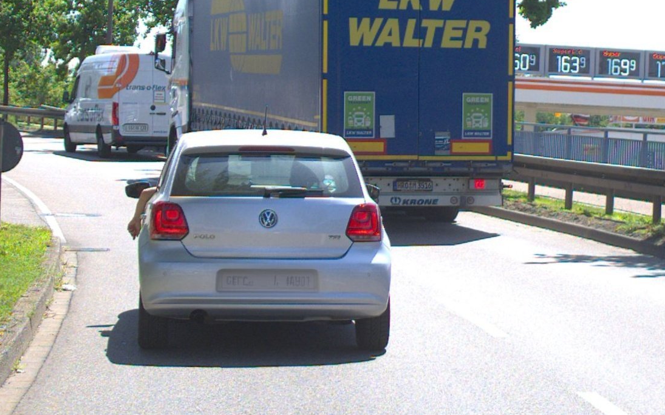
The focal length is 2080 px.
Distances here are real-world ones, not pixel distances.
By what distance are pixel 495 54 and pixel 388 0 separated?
5.08 feet

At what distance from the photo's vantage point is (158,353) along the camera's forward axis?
44.3ft

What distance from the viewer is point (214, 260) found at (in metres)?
13.0

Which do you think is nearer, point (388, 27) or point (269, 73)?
point (388, 27)

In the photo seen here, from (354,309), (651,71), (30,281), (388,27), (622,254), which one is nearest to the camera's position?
(354,309)

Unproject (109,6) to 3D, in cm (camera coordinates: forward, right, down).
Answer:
(7092, -760, -681)

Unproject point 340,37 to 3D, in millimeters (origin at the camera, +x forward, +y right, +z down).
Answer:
(25707, 97, -2087)

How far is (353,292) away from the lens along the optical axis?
514 inches

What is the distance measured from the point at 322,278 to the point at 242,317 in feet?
1.85

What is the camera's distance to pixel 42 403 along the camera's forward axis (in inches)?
444

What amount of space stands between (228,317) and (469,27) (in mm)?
13843

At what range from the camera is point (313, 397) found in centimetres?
1155

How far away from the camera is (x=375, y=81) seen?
2620 cm

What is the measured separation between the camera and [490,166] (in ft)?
87.2

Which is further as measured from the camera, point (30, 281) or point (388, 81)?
point (388, 81)

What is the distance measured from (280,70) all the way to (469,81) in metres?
5.35

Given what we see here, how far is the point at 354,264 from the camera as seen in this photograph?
13082mm

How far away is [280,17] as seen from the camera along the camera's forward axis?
31074 millimetres

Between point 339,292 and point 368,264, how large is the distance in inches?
10.1

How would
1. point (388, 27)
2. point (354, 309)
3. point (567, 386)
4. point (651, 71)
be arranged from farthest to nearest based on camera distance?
point (651, 71)
point (388, 27)
point (354, 309)
point (567, 386)

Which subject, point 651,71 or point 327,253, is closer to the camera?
point 327,253

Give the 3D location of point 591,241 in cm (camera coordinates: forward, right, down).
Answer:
(2519, 313, 41)

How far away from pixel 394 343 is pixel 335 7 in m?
13.3
